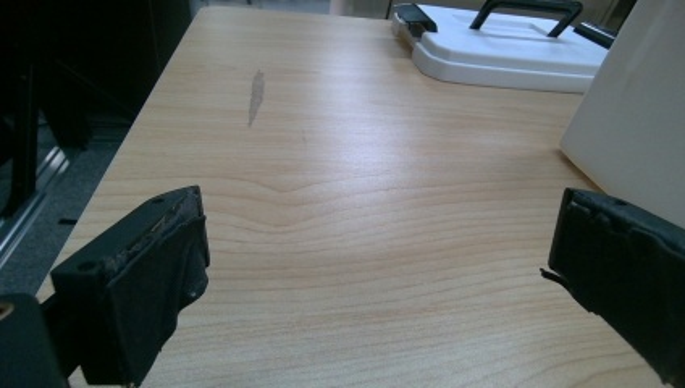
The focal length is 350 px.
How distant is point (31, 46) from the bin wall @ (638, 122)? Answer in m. 1.053 meters.
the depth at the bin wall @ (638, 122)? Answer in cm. 22.8 centimeters.
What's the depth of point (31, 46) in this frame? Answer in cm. 75.6 centimeters.
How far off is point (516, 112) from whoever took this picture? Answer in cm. 33.6 centimeters.
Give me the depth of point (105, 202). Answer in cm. 18.6 centimeters.
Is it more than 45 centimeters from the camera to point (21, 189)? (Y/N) Y.
